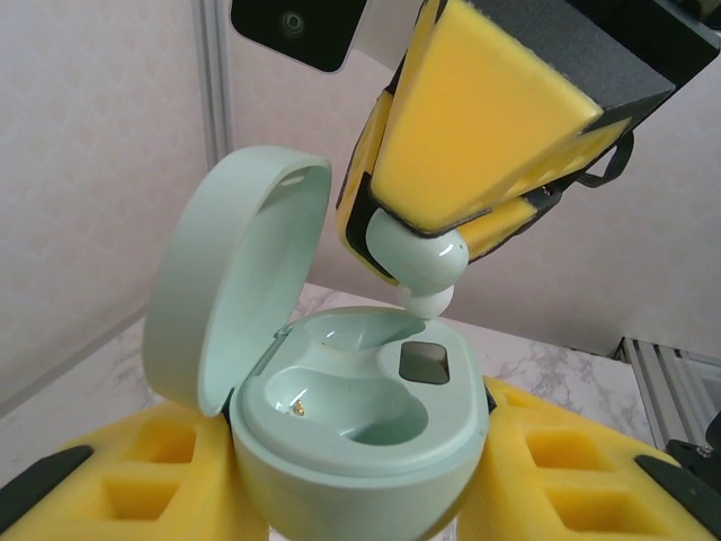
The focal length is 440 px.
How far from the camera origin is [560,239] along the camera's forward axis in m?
0.67

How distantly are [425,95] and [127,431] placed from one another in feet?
0.24

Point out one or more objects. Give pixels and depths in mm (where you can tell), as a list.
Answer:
- pale green bud (419, 268): 85 mm
- case (361, 445)
- socket (338, 407): 73 mm
- lid (242, 271)

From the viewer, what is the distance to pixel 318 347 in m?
0.09

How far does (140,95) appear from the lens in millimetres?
609

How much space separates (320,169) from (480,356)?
60.0cm

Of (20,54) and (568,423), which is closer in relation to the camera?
(568,423)

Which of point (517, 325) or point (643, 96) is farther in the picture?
point (517, 325)

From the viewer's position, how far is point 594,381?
60.7 centimetres

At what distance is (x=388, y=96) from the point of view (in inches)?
5.01

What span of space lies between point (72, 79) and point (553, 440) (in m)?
0.62

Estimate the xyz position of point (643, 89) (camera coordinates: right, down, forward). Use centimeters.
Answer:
(5.6, -3.5, 8.5)

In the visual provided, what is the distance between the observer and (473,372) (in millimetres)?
81

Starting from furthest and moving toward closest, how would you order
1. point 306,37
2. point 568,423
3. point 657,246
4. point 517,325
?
point 517,325 → point 657,246 → point 306,37 → point 568,423

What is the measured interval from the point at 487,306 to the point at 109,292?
1.976 feet

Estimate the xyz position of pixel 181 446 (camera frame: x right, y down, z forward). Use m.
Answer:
(-0.028, 0.028, 0.070)

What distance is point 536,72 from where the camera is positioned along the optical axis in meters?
0.07

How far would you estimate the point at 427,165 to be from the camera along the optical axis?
0.255 feet
